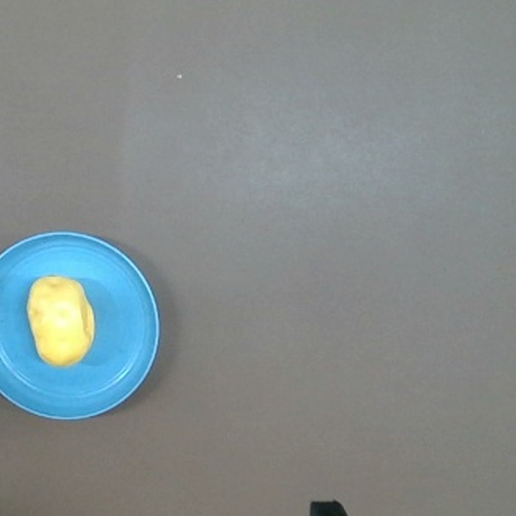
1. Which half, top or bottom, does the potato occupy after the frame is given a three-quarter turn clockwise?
bottom
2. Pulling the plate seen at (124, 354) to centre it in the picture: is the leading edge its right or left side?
right
